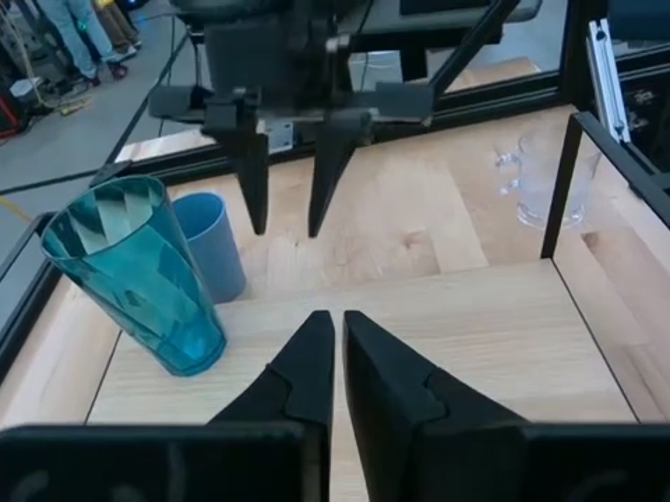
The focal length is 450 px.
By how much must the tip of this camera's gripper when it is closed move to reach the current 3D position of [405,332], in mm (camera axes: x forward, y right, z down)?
(261, 55, 46)

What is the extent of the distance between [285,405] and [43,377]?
1.706ft

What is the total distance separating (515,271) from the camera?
15.63 inches

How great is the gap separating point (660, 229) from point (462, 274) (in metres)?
0.21

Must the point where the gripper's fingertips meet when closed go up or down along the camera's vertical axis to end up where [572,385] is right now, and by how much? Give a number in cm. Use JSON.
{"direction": "down", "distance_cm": 7.1}

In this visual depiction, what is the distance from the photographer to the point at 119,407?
365 millimetres

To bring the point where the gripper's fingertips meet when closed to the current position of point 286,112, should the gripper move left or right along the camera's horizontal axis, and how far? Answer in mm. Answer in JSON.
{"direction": "left", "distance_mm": 30}

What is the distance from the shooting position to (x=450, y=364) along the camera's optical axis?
0.34 m

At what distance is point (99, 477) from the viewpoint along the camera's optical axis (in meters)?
0.03

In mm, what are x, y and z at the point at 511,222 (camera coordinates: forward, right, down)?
(503, 188, -31)

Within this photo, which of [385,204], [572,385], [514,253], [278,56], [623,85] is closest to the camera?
[278,56]

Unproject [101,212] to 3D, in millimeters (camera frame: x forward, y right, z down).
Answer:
(326, -176, -29)

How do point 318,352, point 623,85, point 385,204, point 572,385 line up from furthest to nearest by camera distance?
point 623,85, point 385,204, point 572,385, point 318,352

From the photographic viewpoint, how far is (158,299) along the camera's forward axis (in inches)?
12.29

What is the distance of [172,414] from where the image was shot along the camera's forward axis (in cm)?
35.2

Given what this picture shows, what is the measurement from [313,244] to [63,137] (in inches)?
140.26

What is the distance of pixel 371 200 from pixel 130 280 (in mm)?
353

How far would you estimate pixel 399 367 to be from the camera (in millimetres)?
76

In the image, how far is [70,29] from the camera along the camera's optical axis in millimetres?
3828

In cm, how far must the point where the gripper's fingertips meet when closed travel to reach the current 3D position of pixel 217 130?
20.7

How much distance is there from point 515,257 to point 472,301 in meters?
0.11

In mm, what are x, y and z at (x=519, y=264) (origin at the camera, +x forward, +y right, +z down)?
(401, 157, 12)

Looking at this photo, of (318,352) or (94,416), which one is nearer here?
(318,352)

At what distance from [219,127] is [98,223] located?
132mm

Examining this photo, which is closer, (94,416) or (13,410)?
(94,416)

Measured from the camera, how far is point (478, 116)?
65.7cm

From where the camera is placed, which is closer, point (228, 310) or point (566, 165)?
point (566, 165)
